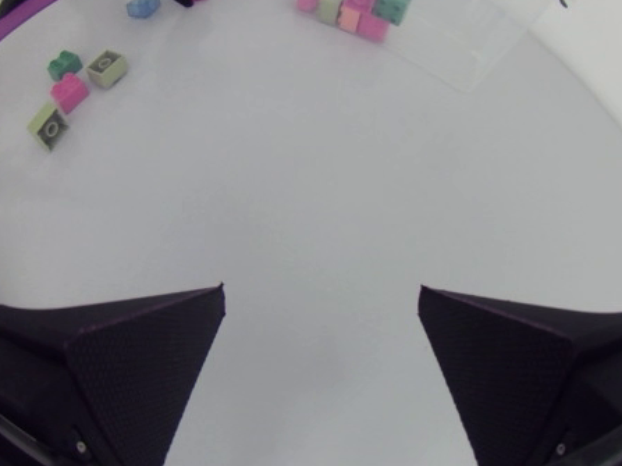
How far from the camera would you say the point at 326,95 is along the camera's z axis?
0.26 m

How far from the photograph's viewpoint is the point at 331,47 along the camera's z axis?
0.29 meters

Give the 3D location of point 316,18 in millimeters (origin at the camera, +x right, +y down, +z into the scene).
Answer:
(4, -248, 307)

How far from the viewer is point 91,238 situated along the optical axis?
19.1 centimetres

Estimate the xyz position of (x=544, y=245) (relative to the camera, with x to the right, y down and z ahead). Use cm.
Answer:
(21.9, 1.5, 23.9)

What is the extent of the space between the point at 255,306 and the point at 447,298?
13.4 cm

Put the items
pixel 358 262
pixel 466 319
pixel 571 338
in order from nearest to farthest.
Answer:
pixel 571 338, pixel 466 319, pixel 358 262

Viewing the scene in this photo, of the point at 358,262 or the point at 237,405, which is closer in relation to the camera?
the point at 237,405

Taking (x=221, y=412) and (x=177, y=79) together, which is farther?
(x=177, y=79)

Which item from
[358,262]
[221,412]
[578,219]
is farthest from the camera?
[578,219]

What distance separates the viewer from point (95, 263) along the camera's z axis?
18.6 cm

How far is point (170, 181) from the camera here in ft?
0.70

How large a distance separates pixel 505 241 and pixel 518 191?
6.2cm

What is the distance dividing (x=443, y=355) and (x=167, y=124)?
249mm

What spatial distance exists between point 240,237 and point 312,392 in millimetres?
111

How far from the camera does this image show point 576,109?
342 millimetres

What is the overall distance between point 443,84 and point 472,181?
123mm

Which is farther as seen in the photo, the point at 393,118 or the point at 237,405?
the point at 393,118

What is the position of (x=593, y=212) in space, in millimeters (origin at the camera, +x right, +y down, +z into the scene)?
(339, -19, 268)

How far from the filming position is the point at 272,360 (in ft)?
0.60

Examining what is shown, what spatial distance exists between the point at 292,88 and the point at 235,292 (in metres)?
0.18

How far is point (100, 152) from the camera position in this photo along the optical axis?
8.46 inches

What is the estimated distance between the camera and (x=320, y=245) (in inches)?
8.37
